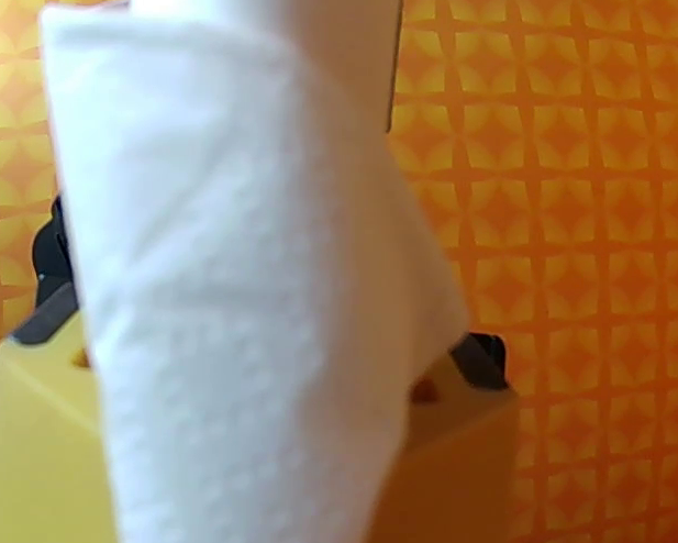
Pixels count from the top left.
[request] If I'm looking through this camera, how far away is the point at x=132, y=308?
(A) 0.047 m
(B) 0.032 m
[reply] A
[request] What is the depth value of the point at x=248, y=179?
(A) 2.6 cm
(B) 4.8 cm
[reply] B
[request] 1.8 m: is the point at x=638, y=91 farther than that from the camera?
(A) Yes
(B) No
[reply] B
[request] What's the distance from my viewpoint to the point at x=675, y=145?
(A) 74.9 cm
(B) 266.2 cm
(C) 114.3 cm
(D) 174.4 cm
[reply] A
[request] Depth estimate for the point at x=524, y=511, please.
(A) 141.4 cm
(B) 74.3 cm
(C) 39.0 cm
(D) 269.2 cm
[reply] B
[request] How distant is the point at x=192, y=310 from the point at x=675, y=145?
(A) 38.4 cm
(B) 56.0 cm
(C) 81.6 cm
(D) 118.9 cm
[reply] C
